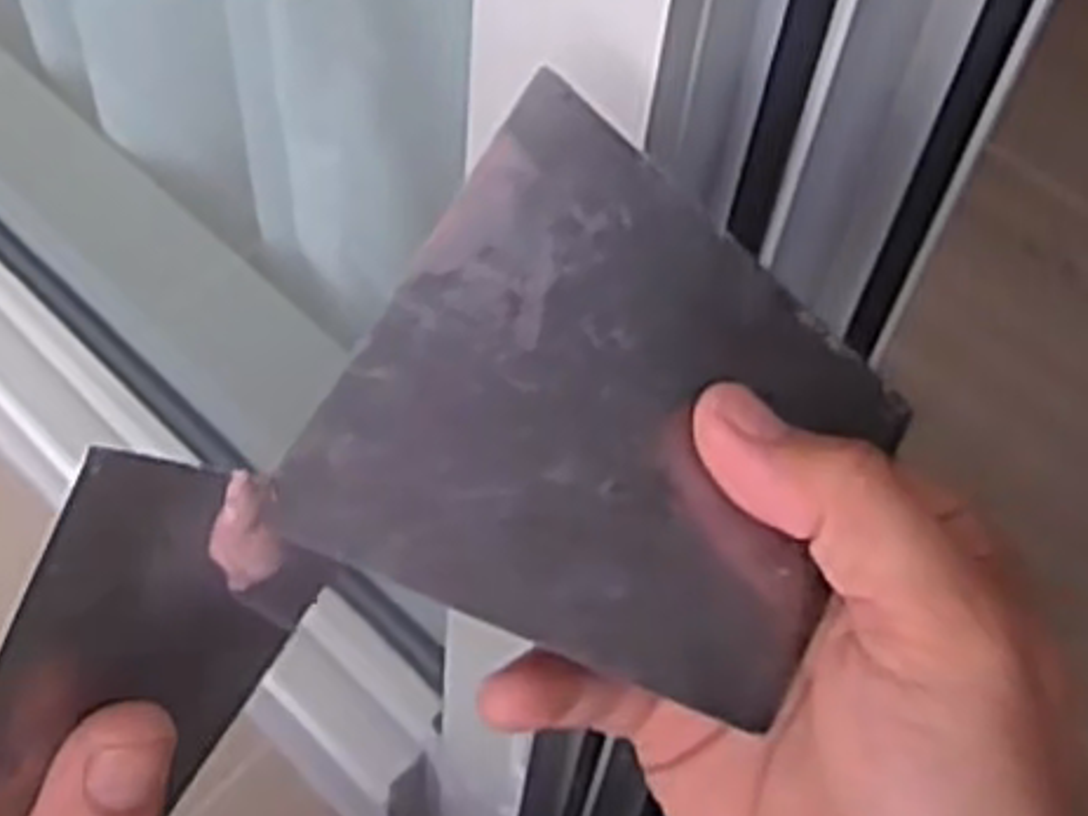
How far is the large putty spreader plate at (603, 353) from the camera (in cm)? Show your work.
Opposite edges: (383, 310), (824, 603)
True size ≈ 9.8 cm
Size in the image = √((824 − 383)² + (603 − 310)²) = 529 px
Focal length ≈ 1520 px
Distance from the camera = focal length × true size ÷ size in the image = 1520 × 9.8 ÷ 529 = 28.2 cm
